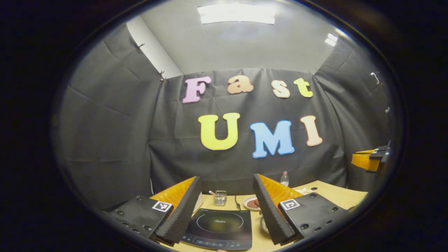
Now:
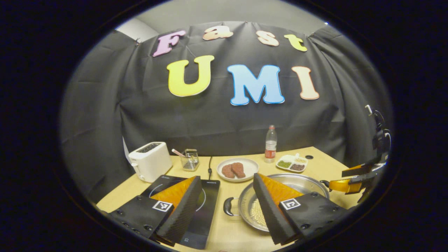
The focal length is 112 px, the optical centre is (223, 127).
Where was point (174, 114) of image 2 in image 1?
[206, 162]
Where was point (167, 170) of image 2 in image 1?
[201, 204]
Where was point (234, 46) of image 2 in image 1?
[254, 101]
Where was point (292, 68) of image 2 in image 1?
[301, 119]
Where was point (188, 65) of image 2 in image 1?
[218, 121]
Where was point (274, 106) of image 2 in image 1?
[286, 155]
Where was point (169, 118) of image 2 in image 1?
[201, 165]
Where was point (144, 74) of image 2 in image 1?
[174, 121]
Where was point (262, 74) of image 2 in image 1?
[277, 130]
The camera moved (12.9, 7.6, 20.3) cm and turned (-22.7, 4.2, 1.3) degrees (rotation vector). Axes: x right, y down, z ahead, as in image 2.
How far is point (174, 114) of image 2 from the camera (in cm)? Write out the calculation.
Same point in image 1: (206, 162)
Lens distortion: too large to triangulate
Estimated depth ≈ 70.9 cm
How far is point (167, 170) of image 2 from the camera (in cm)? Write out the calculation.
Same point in image 1: (201, 204)
Lens distortion: too large to triangulate
Estimated depth ≈ 54.8 cm
